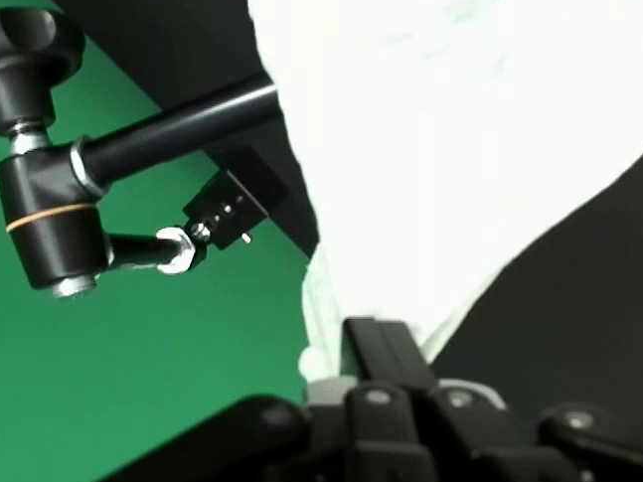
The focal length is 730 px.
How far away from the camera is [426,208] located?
18.9 cm

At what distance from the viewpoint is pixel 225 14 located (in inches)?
18.85

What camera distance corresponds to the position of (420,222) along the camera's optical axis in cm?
18.9

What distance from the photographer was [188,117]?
0.298m

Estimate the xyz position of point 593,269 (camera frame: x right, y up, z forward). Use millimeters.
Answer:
(176, -20, 495)

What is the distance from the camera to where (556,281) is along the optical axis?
51.2 cm

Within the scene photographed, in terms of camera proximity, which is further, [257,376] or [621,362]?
[257,376]

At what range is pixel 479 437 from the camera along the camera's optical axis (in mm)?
115

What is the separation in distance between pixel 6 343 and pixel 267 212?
0.245m

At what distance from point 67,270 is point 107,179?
4.4 cm

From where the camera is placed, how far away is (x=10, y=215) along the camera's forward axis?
305 millimetres

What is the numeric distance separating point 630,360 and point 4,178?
0.427m

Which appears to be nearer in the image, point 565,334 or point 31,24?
point 31,24

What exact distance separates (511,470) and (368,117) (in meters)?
0.112

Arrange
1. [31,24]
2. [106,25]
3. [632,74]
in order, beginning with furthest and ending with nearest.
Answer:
[106,25]
[31,24]
[632,74]

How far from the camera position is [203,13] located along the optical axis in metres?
0.485

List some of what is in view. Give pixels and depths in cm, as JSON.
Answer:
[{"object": "black stand", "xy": [47, 182], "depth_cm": 30.4}, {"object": "white towel", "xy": [472, 93], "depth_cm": 19.0}]

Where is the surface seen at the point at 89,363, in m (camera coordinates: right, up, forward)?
(-0.202, -0.106, 0.613)
